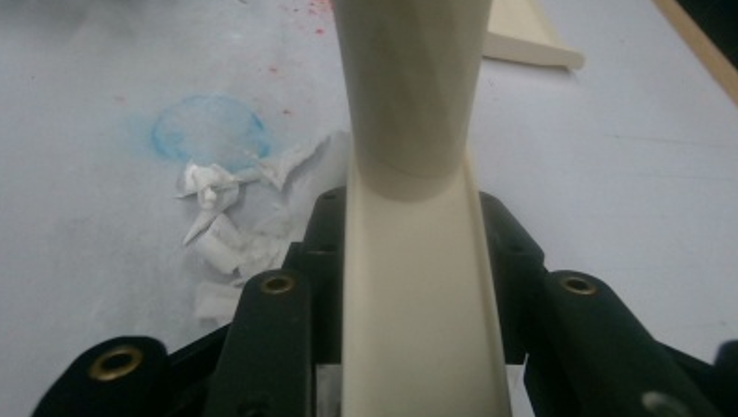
Do you think the point at 211,34 or the point at 407,229 is closer to the camera?
point at 407,229
Check: the point at 556,138 nearer than 200 millimetres to camera?
Nope
Straight-line distance, the point at 440,244 to the point at 407,229? I need it in mm.
8
Say the depth of the point at 440,244. I need it in mm.
83
